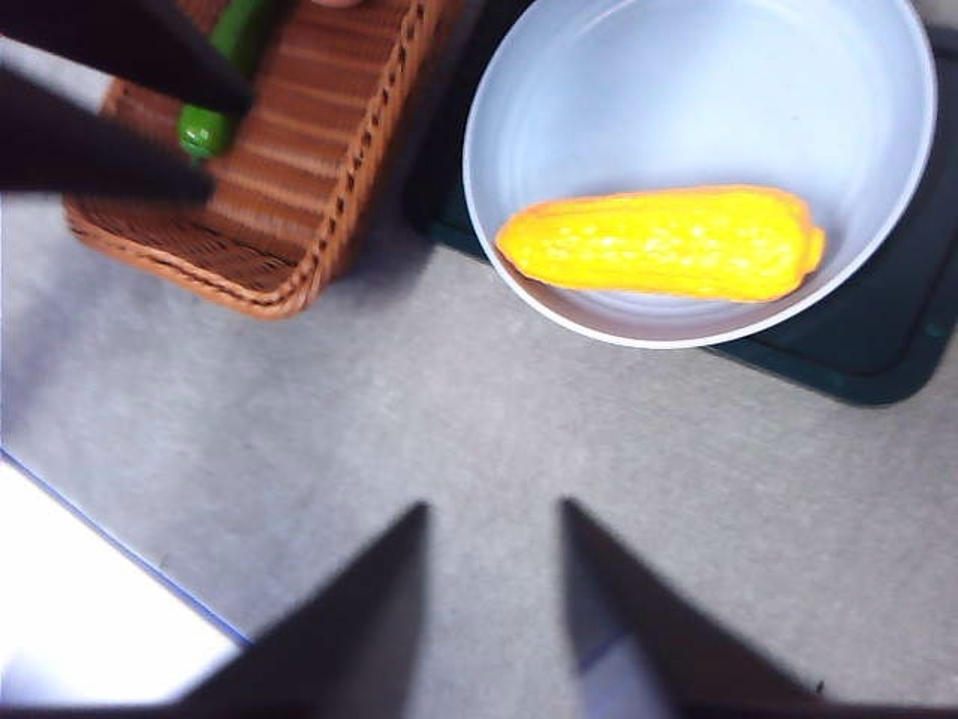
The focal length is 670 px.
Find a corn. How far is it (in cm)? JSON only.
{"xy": [660, 241], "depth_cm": 27.9}
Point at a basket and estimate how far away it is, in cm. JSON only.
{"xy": [322, 134], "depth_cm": 39.2}
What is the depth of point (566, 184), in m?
0.343
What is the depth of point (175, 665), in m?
0.381
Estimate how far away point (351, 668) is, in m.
0.071
